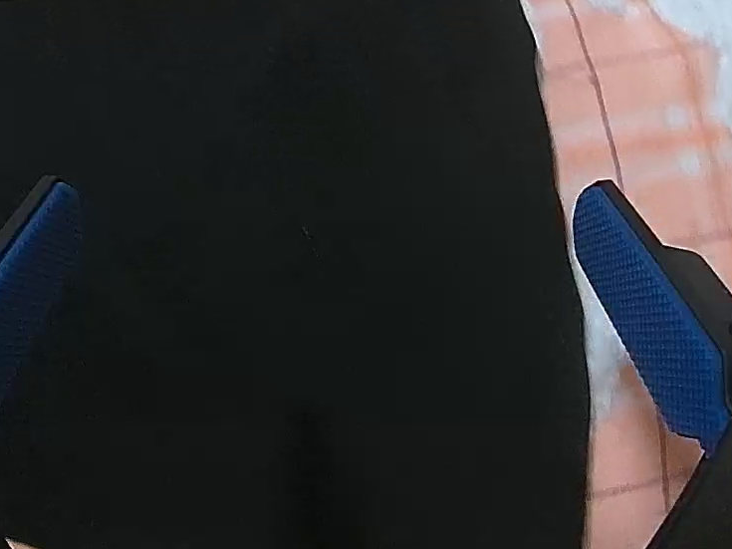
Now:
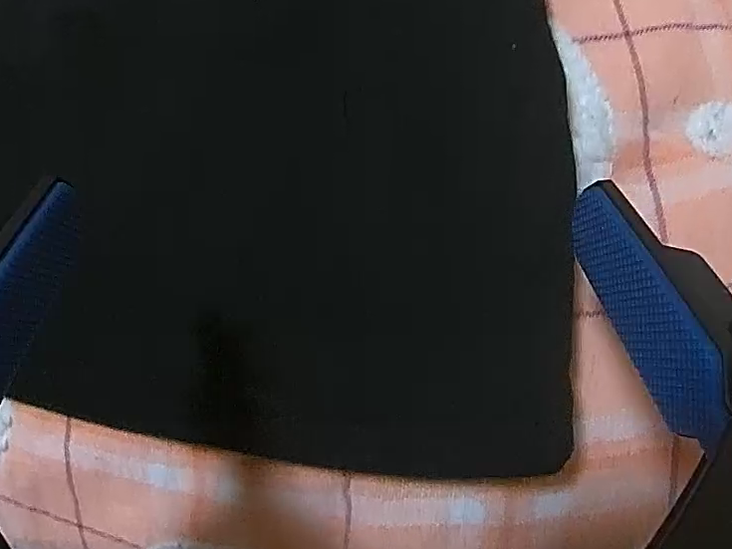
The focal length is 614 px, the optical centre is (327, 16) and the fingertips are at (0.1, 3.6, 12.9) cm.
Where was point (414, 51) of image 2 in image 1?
[452, 289]
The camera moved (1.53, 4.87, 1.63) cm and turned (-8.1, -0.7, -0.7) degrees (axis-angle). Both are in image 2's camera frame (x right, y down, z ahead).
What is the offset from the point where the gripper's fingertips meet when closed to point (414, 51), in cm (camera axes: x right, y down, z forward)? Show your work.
Same point in image 1: (452, 289)
Lens distortion: too large to triangulate
Depth ≈ 16.0 cm
Right of the camera = (x − centre x) × depth ÷ focal length = (414 − 327) × 16.0 ÷ 614 = 2.3 cm
Down from the camera = (y − centre y) × depth ÷ focal length = (51 − 16) × 16.0 ÷ 614 = 0.9 cm
From the fingertips = (right, down, depth) − fingertips = (2.3, 0.9, 16.0) − (0.1, 3.6, 12.9) = (2.2, -2.7, 3.1) cm
Would the fingertips close on that exact spot? no
